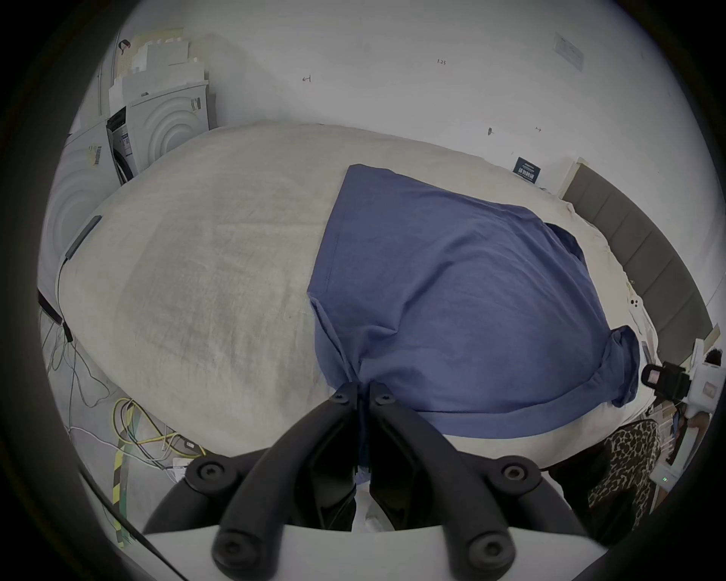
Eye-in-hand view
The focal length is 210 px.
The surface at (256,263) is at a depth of 22.7 centimetres.
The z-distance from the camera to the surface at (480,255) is 29.3 centimetres.
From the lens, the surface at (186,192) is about 31.6 centimetres away.
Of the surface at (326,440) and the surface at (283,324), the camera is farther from the surface at (283,324).
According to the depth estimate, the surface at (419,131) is 87.5 centimetres from the camera.
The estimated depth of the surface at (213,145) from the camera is 53.4 centimetres.
